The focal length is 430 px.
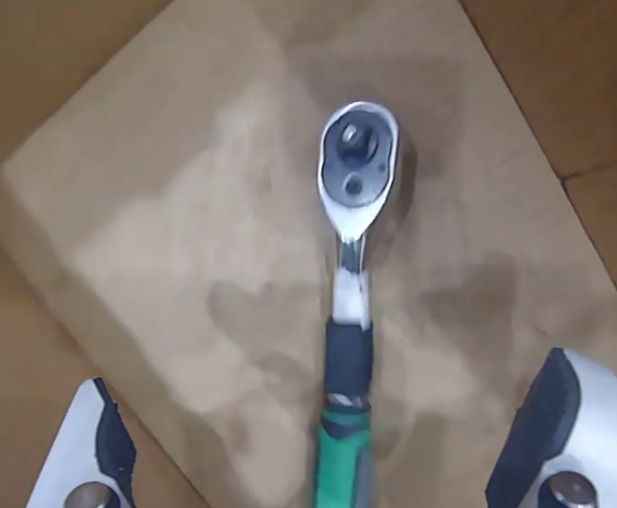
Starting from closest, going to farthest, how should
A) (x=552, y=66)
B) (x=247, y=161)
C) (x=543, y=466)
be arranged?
(x=543, y=466), (x=552, y=66), (x=247, y=161)

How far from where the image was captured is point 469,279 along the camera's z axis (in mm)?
191

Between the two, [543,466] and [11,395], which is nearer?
[543,466]

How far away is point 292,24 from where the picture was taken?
20.0cm

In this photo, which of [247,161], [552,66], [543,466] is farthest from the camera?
[247,161]

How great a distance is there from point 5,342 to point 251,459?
0.124 meters

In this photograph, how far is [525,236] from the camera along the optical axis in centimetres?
18.7

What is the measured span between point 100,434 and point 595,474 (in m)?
0.101

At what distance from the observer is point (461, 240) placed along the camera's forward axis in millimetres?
191

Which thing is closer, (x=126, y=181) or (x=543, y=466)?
(x=543, y=466)

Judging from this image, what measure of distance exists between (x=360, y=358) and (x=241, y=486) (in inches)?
3.78

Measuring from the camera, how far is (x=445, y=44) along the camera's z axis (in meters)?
0.191

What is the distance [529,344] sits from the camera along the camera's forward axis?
188mm

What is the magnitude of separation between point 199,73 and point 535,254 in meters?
0.168

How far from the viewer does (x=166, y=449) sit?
0.712 ft

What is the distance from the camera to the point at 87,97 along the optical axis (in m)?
0.216

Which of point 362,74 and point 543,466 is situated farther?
point 362,74

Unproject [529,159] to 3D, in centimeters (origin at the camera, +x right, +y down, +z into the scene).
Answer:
(9.3, -4.0, 18.6)

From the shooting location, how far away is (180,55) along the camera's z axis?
208 millimetres

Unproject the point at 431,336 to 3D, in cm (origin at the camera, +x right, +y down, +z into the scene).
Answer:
(5.6, 4.0, 19.5)

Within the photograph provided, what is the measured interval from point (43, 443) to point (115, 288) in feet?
0.249

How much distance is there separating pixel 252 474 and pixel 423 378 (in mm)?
100

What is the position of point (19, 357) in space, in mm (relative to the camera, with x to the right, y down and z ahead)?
(-130, 47, 196)
